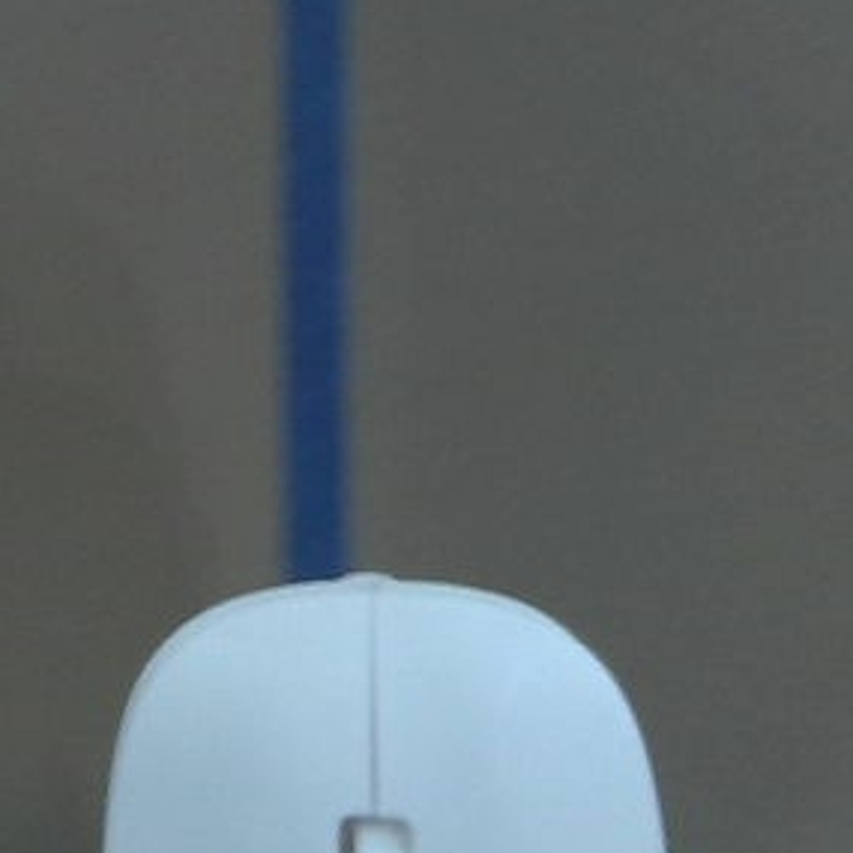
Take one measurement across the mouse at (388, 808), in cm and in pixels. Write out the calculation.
True size ≈ 4.9 cm
Edge pixels: (106, 808), (656, 808)
Size in the image = 656 - 106 = 550 px
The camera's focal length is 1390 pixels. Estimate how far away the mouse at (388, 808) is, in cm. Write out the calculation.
Distance from the camera = focal length × true size / size in the image = 1390 × 4.9 / 550 = 12.4 cm
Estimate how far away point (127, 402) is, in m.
0.22
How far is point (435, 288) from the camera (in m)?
0.22
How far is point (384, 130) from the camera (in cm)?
22.2
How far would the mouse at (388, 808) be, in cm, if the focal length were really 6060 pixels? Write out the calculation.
Distance from the camera = focal length × true size / size in the image = 6060 × 4.9 / 550 = 54.0 cm
